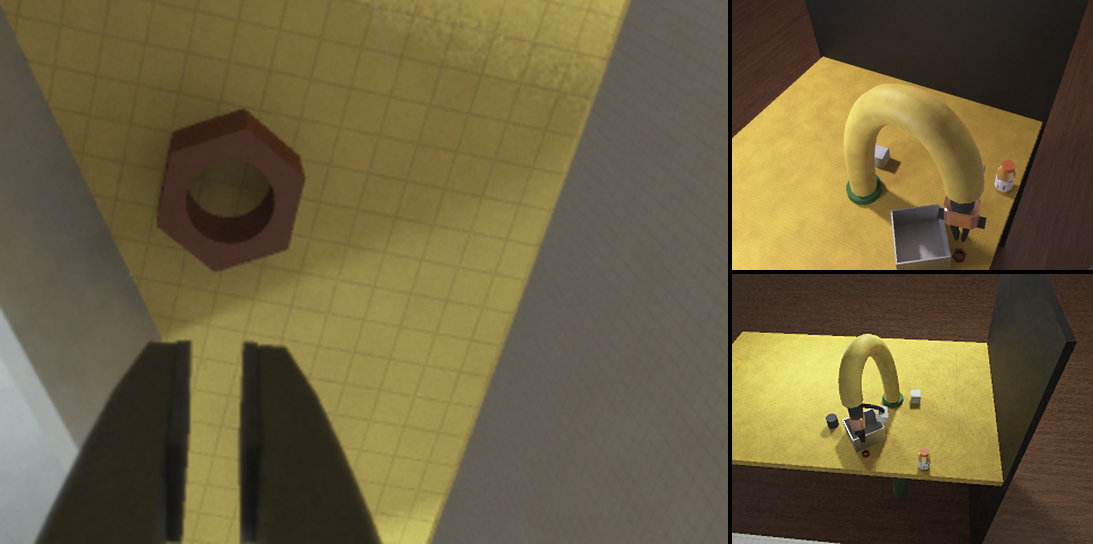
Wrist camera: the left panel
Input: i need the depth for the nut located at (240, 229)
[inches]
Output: Somewhere near 8.1 in.
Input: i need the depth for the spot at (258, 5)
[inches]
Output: Somewhere near 7.7 in.
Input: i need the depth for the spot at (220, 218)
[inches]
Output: Somewhere near 8.3 in.
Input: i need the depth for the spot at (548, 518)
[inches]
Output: Somewhere near 39.9 in.
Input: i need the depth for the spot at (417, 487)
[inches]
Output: Somewhere near 9.7 in.
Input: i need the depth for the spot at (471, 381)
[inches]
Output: Somewhere near 9.3 in.
